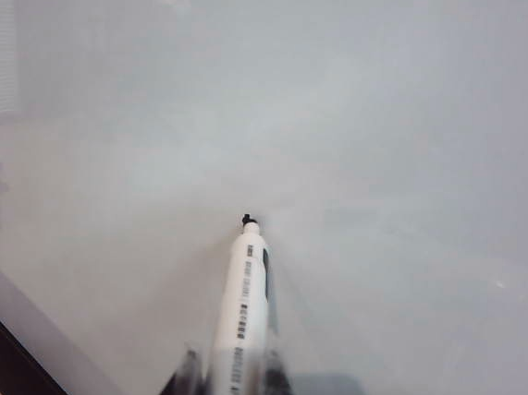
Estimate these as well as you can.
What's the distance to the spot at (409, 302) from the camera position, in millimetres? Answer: 155 mm
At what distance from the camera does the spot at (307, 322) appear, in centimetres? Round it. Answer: 18 cm
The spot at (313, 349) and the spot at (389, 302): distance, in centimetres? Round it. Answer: 5 cm
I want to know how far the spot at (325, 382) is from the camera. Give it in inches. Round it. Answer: 7 in
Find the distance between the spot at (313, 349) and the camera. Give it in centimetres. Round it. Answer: 19 cm
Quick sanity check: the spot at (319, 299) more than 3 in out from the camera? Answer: Yes
